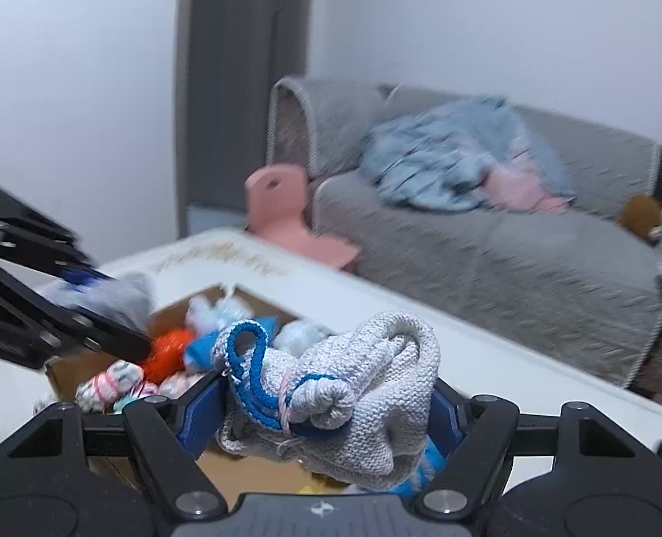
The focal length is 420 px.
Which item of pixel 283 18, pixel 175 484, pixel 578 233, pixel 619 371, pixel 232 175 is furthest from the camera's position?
pixel 232 175

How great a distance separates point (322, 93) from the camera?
1.41 m

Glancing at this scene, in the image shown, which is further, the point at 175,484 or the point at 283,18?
the point at 283,18

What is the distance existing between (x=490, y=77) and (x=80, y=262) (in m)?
1.79

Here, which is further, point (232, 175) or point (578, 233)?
point (232, 175)

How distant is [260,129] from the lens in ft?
7.17

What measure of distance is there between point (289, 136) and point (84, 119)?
72.6cm

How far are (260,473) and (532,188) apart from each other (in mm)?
1361

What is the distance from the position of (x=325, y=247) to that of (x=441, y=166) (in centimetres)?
46.1

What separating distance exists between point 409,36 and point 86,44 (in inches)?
54.38

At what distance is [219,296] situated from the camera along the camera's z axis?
0.45 metres

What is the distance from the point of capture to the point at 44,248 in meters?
0.19

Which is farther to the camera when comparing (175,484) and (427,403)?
(427,403)

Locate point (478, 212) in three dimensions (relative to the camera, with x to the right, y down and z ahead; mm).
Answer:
(457, -174, 1233)

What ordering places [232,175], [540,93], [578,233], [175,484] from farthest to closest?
1. [232,175]
2. [540,93]
3. [578,233]
4. [175,484]

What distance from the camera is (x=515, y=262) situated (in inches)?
42.02

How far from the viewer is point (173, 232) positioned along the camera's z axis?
65.14 inches

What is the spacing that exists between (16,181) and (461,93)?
5.641ft

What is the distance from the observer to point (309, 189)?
142.3 centimetres

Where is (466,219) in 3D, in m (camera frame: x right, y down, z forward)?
(0.406, -0.147, 1.201)

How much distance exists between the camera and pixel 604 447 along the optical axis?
0.07 meters

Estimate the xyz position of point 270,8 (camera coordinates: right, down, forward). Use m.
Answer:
(-0.307, -1.379, 1.885)

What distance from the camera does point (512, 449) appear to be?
83 millimetres
